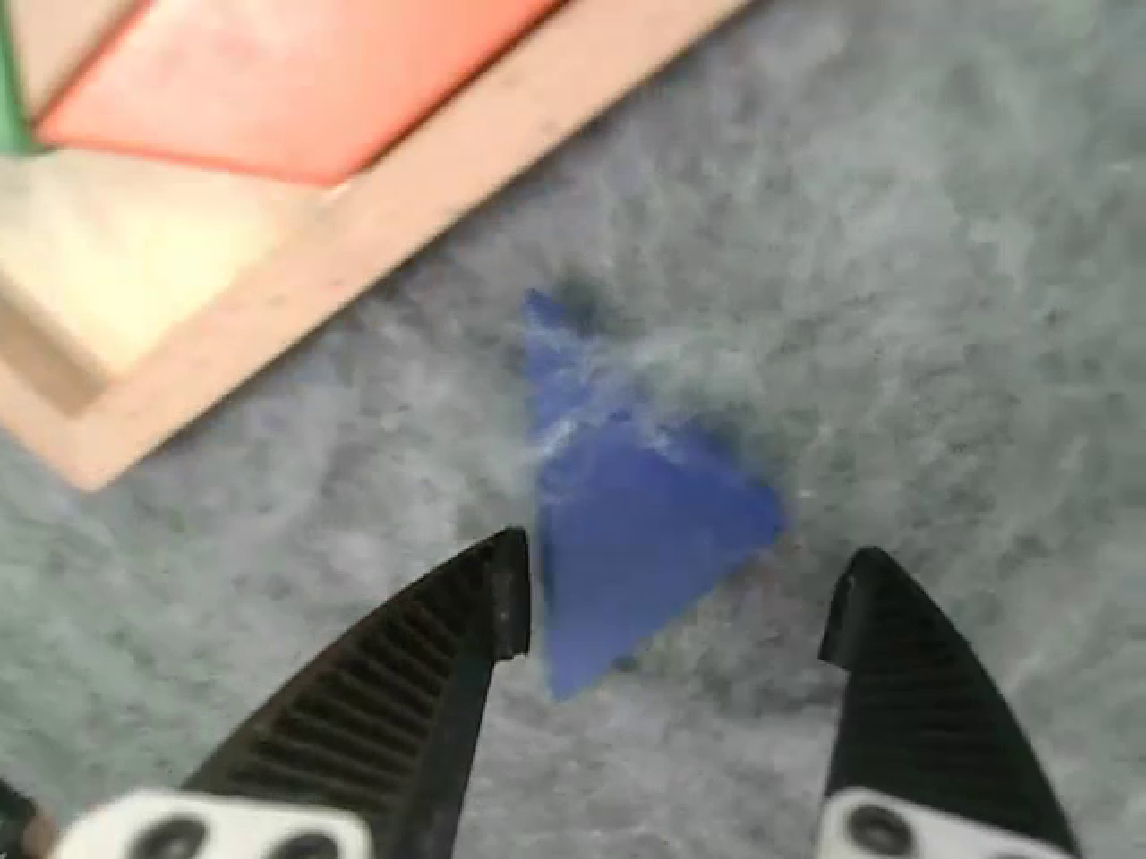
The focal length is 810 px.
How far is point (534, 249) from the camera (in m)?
0.102
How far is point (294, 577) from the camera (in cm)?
13.4
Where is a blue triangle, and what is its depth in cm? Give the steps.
Position in the image: (650, 514)
Edge pixels: (540, 495), (758, 481)
Size in pixels = √((758 − 540)² + (495 − 481)²) = 218 px
Actual size ≈ 3.1 cm
Distance = focal length × actual size / size in pixels = 810 × 3.1 / 218 = 11.5 cm
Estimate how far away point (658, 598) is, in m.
0.123
